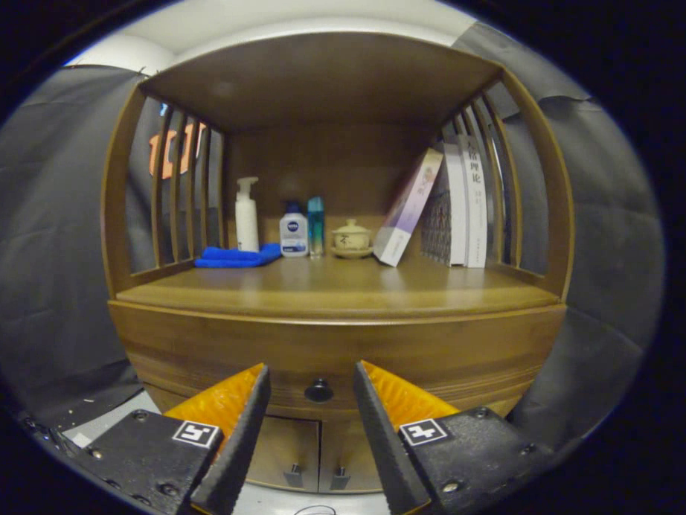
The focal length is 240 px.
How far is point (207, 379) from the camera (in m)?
0.22
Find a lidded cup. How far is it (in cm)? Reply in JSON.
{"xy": [351, 238], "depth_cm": 44.3}
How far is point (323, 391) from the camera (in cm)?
18.5
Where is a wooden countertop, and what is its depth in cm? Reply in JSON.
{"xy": [341, 295], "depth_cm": 24.0}
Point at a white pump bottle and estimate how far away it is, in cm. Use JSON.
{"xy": [245, 216], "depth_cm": 46.4}
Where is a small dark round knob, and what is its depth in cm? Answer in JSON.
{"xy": [318, 391], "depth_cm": 18.5}
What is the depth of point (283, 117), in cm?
42.4
